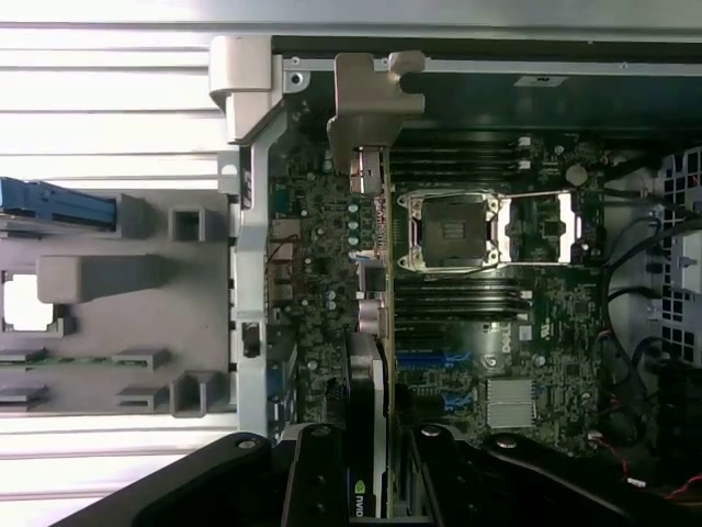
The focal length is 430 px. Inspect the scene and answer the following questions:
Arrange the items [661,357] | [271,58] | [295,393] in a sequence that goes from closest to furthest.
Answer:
[271,58], [295,393], [661,357]

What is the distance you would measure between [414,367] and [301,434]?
30.4 cm

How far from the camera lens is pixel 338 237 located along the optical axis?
0.391 meters

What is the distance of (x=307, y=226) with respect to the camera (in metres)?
0.391

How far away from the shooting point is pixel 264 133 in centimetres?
25.4

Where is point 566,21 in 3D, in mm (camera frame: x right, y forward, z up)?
(204, 403, 233)

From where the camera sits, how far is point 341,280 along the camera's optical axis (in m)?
0.392

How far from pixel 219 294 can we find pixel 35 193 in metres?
0.174

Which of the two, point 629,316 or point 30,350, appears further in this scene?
point 629,316

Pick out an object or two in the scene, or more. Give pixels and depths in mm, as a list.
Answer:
- CPU socket (455, 231): 393 mm
- gpu (368, 374): 137 mm

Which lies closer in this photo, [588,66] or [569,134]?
[588,66]

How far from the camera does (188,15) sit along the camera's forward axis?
399 mm

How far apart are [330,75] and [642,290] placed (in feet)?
1.182

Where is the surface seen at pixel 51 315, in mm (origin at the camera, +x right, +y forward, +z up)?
(-268, 383, -42)

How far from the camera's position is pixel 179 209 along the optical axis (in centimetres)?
36.2

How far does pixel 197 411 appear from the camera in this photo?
372 millimetres

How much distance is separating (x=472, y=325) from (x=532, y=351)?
0.206 feet

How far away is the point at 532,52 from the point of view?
242mm
